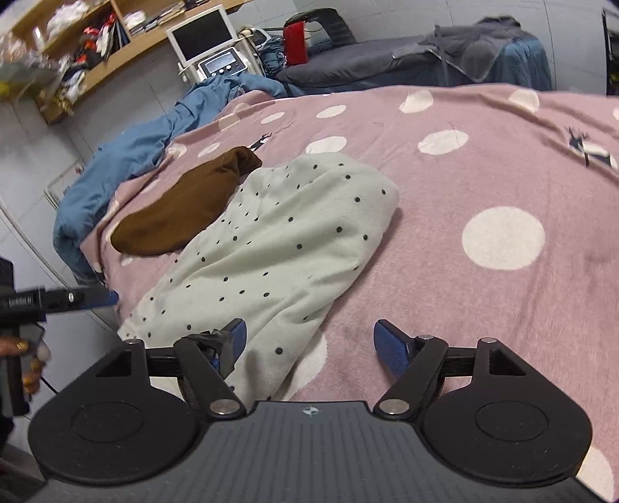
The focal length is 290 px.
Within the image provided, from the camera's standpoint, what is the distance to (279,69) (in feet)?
5.152

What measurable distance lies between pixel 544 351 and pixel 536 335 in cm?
1.1

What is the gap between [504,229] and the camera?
0.581 ft

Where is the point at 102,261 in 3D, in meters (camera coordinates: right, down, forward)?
(-0.457, 0.016, 0.500)

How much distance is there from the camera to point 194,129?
0.819 m

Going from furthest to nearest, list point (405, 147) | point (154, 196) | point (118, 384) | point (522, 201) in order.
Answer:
point (154, 196) > point (405, 147) > point (522, 201) > point (118, 384)

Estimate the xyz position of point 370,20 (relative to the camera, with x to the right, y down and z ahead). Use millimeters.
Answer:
(366, -1538, 1407)

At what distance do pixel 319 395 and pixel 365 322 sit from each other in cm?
5.2

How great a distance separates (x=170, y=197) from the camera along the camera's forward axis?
1.406ft

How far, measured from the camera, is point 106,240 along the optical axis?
0.500 metres

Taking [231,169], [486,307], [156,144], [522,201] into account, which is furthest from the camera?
[156,144]

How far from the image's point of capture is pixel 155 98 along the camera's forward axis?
138.8cm

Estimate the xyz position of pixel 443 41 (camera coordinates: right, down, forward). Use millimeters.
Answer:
(388, -638, 624)

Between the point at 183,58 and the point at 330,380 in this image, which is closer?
the point at 330,380

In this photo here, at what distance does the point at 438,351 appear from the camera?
8.1cm

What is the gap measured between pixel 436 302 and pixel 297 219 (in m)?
0.119

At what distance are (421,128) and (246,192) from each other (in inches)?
9.90

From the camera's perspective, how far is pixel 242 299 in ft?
0.659

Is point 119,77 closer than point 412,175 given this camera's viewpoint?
No

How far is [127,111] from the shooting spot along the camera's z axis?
1.334 meters

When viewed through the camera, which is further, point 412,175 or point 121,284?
point 121,284

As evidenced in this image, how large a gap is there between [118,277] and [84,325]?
0.724 metres

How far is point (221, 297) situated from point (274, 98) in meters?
0.860
